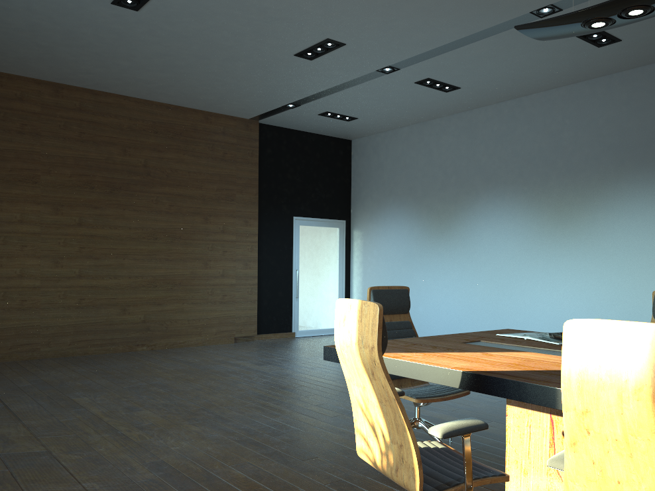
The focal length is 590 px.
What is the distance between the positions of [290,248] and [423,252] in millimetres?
2357

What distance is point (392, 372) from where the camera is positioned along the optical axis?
2.92 metres

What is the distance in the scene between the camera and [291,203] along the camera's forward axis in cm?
1048

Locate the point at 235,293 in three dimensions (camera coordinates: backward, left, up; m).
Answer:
(-9.64, 1.51, -0.79)

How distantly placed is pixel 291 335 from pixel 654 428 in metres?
9.16

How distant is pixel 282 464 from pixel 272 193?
276 inches

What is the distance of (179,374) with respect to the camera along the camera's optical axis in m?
6.73

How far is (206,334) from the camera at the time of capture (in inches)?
366

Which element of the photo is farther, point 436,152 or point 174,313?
point 436,152

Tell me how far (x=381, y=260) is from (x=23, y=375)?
609 centimetres

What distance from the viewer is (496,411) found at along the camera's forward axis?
16.8 feet

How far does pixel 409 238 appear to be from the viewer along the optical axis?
10090mm

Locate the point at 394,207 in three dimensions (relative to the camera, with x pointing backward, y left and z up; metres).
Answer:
(-10.41, -1.18, 0.66)

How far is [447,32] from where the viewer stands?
6.23 metres

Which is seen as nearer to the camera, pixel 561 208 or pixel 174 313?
pixel 561 208

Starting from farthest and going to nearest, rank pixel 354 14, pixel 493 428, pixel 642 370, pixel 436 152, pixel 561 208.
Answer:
1. pixel 436 152
2. pixel 561 208
3. pixel 354 14
4. pixel 493 428
5. pixel 642 370

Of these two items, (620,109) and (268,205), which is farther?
(268,205)

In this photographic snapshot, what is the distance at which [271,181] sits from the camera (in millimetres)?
10247

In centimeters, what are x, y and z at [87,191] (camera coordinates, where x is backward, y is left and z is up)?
(-826, 334, 74)

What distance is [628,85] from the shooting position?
7.27 metres

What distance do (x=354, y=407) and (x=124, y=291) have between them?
22.0ft

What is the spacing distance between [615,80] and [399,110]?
308 centimetres

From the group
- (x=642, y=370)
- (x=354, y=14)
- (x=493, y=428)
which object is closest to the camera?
(x=642, y=370)
